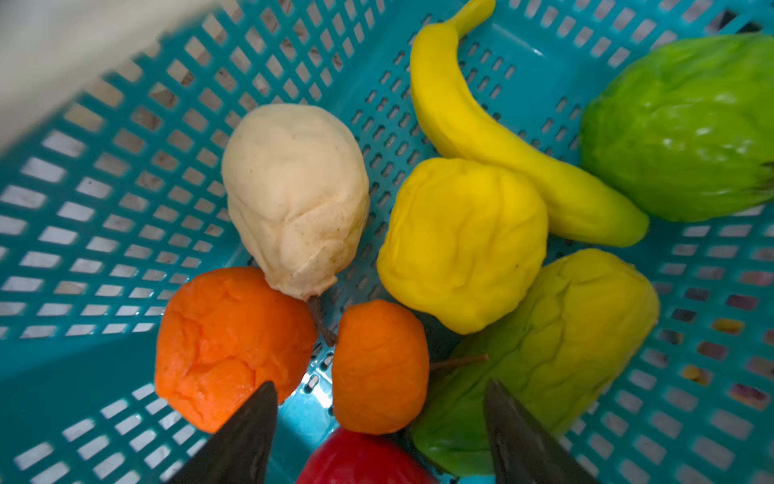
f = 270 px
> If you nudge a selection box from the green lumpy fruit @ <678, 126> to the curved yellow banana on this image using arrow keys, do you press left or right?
left
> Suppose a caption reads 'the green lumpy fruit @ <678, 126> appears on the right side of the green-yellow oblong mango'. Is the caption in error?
no
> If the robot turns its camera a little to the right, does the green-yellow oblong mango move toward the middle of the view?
yes
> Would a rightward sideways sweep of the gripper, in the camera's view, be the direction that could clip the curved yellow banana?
yes
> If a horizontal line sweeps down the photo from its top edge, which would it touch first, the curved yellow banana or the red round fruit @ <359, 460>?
the curved yellow banana
